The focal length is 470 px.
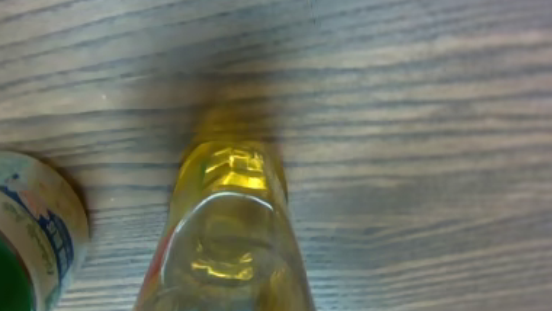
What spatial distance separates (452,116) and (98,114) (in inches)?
5.45

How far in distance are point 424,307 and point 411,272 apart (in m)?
0.019

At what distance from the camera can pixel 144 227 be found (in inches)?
7.71

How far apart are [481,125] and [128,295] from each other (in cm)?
16.4

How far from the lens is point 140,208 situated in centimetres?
19.4

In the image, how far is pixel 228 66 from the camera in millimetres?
182

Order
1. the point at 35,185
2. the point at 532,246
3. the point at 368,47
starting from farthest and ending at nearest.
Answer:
the point at 532,246 > the point at 368,47 > the point at 35,185

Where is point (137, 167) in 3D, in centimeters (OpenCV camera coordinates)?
(-5.7, 0.5, 18.9)

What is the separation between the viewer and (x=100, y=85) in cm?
18.0

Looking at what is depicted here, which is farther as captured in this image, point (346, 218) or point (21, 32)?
point (346, 218)

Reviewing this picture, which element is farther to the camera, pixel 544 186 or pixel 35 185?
pixel 544 186

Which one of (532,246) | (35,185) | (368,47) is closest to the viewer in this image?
(35,185)

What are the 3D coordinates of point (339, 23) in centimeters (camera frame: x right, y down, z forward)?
(2.2, -4.8, 18.2)

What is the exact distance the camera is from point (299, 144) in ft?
0.630

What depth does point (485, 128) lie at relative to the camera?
19.6 cm

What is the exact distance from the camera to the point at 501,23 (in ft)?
0.613

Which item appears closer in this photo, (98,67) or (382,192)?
(98,67)

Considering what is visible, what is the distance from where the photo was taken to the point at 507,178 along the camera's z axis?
0.663 feet

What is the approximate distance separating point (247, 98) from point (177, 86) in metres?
0.027

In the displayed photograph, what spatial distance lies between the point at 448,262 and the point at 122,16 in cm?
16.7

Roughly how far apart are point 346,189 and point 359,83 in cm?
4.3

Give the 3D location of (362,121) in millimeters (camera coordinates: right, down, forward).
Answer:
(33, -13, 192)

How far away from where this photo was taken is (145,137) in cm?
18.6
